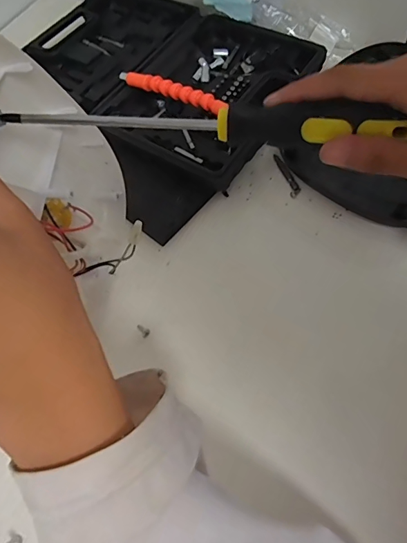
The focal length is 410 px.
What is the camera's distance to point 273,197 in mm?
381

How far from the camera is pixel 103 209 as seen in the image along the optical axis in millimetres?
370

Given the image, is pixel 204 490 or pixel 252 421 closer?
pixel 204 490

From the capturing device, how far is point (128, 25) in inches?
20.03

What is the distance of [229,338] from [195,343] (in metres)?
0.027

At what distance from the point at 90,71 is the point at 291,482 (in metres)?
0.464

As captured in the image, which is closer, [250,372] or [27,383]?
[27,383]

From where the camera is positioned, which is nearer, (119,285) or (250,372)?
(250,372)

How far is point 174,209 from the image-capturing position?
387mm

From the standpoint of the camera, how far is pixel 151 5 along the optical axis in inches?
19.94

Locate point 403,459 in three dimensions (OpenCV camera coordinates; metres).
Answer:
(0.137, 0.126, 0.288)

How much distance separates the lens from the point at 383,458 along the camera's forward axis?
29.0 centimetres

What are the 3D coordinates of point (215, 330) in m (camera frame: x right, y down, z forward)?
(0.010, 0.046, 0.340)

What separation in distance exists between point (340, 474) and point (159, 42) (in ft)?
1.578

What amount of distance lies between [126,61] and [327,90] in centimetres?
36.6

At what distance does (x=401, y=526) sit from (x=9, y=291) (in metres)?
0.271

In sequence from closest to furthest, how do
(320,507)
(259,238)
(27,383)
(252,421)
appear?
1. (27,383)
2. (320,507)
3. (252,421)
4. (259,238)

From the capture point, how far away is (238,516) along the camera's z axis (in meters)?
0.205

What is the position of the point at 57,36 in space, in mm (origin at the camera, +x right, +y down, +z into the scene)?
(-182, -293, 498)

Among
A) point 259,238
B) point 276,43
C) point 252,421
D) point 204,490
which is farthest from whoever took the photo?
point 276,43

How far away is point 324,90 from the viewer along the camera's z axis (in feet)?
0.625

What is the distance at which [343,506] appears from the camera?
28.0 centimetres

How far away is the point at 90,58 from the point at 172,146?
0.198 m
